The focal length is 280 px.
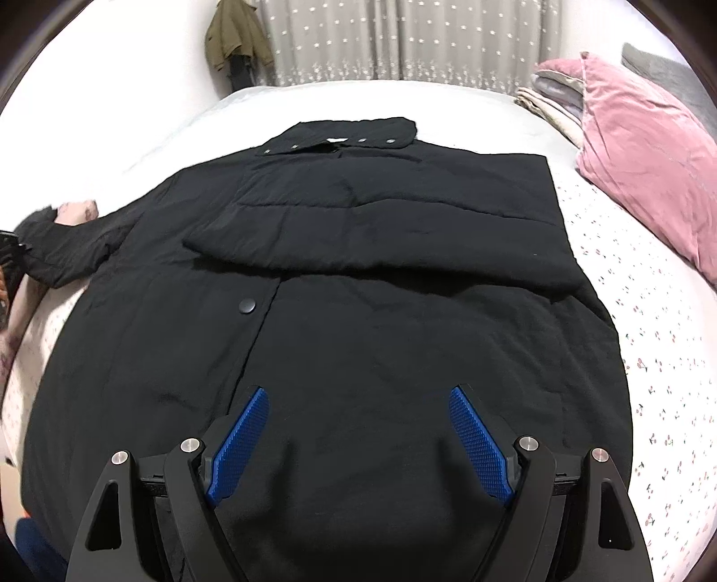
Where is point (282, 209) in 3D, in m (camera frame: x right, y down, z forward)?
(-0.073, -0.096, 0.242)

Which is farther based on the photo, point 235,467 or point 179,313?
point 179,313

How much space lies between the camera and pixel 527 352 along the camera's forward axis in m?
0.163

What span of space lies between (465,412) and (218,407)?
0.472ft

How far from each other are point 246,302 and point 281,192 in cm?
13.6

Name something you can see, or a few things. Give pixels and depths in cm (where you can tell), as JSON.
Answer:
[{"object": "large black padded coat", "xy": [350, 278], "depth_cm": 20.8}, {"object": "hanging olive garment", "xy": [233, 40]}, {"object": "grey starred curtain", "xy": [403, 40]}, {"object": "pink pillow", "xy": [645, 148]}]

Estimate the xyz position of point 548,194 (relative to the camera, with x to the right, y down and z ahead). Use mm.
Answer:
(207, -129, 235)

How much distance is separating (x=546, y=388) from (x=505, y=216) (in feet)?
0.494

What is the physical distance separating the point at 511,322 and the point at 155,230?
407mm

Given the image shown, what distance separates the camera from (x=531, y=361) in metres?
0.159

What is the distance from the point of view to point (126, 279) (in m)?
0.234

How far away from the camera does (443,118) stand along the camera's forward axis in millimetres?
458

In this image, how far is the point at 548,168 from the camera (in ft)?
0.884

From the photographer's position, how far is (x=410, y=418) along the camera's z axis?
0.485 feet

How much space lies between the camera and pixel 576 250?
22.6 cm

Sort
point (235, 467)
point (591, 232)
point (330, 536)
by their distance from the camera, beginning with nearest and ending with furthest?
point (235, 467), point (330, 536), point (591, 232)

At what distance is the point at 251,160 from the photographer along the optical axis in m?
0.363

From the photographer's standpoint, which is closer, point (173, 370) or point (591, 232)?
point (173, 370)
